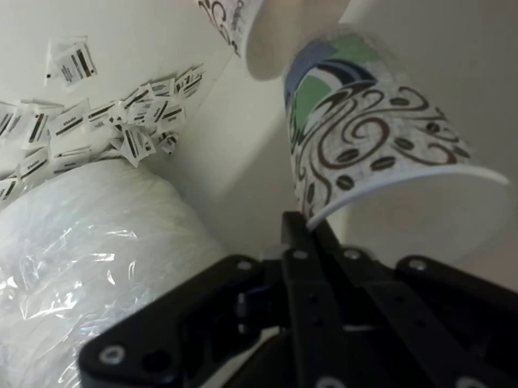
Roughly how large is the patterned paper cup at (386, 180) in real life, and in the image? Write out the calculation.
Real size ≈ 12.5 cm
Edge pixels: (287, 73), (458, 257)
Apparent size = sqrt((458 - 287)^2 + (257 - 73)^2) = 251 px
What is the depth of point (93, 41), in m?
0.285
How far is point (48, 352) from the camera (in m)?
0.287
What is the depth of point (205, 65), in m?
0.405
